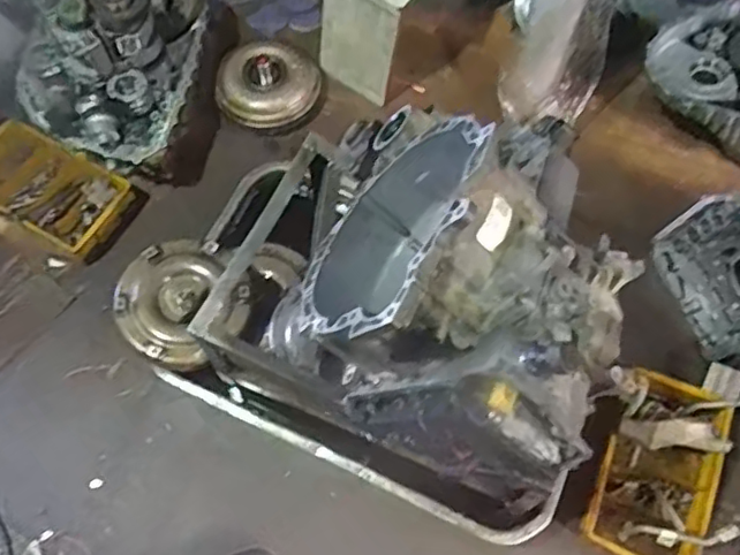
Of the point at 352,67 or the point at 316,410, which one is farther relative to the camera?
the point at 352,67

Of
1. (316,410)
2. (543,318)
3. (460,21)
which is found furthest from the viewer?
(460,21)

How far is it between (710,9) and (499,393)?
1459 millimetres

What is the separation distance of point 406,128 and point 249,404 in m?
0.621

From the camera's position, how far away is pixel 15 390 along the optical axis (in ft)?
4.708

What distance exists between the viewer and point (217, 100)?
1666mm

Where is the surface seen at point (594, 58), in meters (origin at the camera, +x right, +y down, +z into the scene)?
(0.518, -0.507, 1.588)

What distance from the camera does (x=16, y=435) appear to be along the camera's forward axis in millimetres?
1398

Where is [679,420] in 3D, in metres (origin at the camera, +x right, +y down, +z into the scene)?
(0.574, 0.266, 1.274)

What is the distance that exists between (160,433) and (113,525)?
0.190 meters

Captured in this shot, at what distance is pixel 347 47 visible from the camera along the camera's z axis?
167.7 cm

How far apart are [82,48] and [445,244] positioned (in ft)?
3.518

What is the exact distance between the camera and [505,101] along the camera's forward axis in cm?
167.6

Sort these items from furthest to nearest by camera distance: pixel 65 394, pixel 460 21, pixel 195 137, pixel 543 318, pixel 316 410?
pixel 460 21
pixel 195 137
pixel 65 394
pixel 316 410
pixel 543 318

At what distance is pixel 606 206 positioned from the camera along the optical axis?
1.604m

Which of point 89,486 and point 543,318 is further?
point 89,486

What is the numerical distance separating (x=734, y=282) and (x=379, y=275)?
86.1 cm

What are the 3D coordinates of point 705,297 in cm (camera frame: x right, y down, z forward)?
(73.3, 4.4, 149.9)

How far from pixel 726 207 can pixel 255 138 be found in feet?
3.512

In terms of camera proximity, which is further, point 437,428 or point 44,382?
point 44,382

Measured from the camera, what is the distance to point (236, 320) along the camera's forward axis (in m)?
1.281

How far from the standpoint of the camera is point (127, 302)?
1281 mm

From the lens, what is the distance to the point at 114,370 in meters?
1.437
